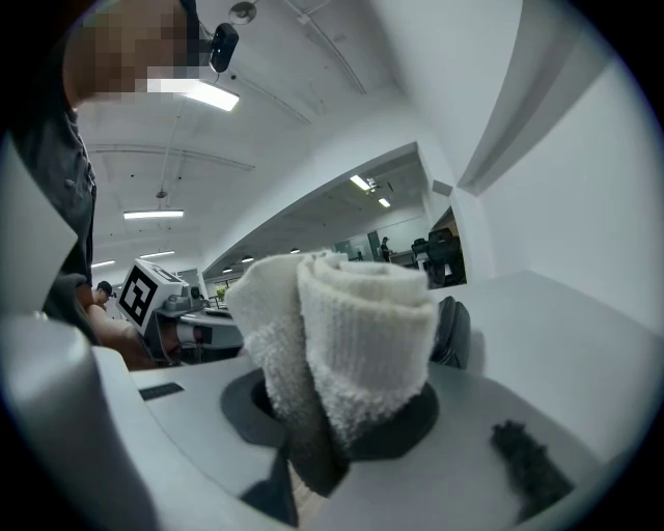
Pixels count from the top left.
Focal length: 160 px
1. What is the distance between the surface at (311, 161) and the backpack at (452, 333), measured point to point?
Best guess: 255.0 cm.
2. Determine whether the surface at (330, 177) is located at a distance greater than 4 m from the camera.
No
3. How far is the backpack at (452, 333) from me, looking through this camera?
Depth: 23.8 cm.
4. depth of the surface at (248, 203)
301.2 cm from the camera.
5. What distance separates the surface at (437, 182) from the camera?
Depth: 127.3 cm.
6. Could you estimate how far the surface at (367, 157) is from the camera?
The surface at (367, 157) sits about 163.4 cm away.
